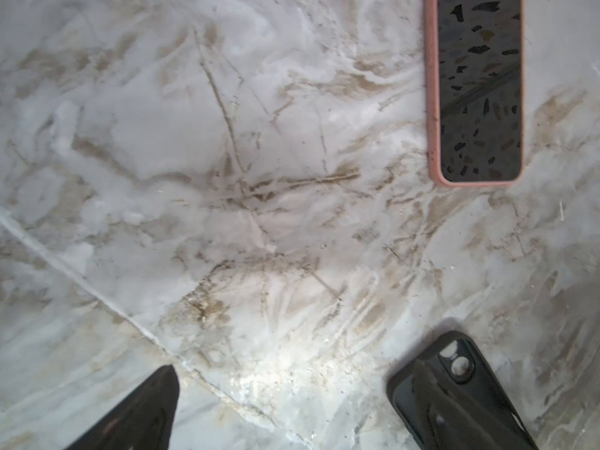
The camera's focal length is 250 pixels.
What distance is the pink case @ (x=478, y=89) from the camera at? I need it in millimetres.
191 mm
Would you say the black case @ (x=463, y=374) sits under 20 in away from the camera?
Yes
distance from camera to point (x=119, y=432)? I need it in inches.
2.5 in
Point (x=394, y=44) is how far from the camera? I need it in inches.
7.5 in
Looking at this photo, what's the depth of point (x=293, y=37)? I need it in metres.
0.178 m
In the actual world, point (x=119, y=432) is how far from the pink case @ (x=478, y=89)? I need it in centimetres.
26.0 cm
